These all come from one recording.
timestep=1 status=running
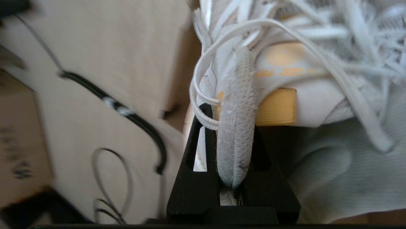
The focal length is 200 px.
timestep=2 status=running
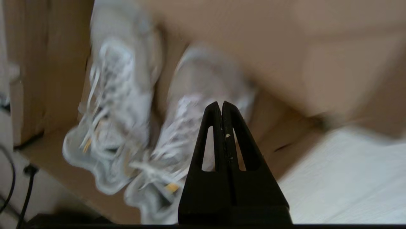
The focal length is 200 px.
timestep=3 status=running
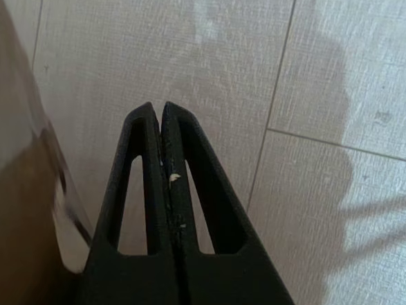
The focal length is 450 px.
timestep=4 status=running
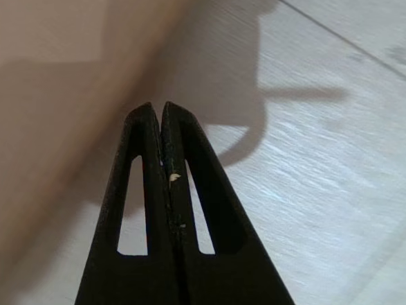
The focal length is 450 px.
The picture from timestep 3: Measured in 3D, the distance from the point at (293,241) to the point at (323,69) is 11 cm.
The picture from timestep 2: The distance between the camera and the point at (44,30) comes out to 25 cm.
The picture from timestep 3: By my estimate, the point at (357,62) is 27 cm from the camera.
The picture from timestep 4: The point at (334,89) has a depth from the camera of 19 cm.
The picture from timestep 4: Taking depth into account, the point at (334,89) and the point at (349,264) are 8 cm apart.
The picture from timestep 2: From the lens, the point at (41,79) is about 28 cm away.
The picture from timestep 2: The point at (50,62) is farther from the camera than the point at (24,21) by 4 cm.
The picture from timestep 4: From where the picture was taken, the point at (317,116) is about 19 cm away.
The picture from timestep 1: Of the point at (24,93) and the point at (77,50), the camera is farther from the point at (24,93).
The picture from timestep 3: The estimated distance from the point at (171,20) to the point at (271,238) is 16 cm.
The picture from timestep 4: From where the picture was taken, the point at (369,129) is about 19 cm away.
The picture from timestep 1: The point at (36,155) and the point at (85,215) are 34 cm apart.
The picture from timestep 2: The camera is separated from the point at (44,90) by 28 cm.
